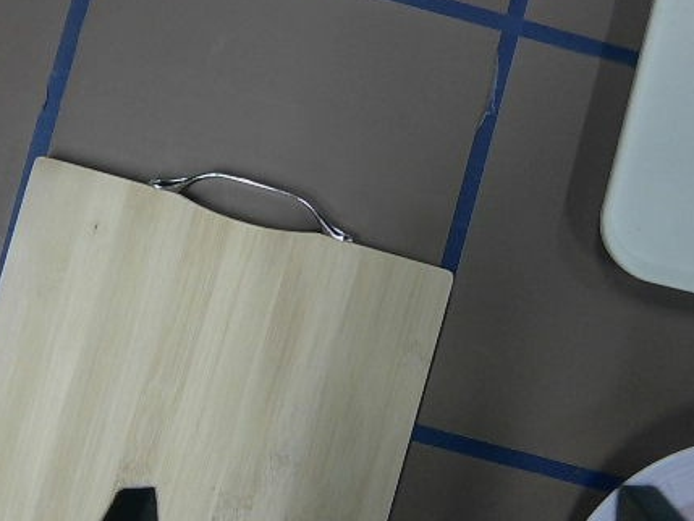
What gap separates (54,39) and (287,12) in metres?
0.13

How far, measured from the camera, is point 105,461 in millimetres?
411

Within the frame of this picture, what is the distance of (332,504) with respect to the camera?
1.373 ft

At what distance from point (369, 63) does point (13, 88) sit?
0.20 metres

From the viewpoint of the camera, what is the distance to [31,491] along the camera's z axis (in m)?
0.41

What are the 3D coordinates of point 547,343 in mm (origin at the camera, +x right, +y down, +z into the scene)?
(114, 47, 432)

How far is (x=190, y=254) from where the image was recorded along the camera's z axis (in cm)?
41.3

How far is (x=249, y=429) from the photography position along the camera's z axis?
41.5 cm

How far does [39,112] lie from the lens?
0.42 metres

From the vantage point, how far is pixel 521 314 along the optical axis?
1.415ft

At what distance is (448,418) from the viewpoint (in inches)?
16.97

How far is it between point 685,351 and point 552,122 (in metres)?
0.15

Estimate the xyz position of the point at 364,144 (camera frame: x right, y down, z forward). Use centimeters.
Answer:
(1.0, -6.6, 42.6)

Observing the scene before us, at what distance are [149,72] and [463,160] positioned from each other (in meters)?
0.18

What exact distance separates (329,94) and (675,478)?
0.28 m

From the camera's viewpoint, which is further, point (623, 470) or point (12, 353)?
point (623, 470)

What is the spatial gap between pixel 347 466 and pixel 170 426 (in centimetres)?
10.0

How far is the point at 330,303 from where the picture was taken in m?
0.42

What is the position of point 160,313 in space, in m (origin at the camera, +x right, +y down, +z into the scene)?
(-0.103, 0.029, 0.412)
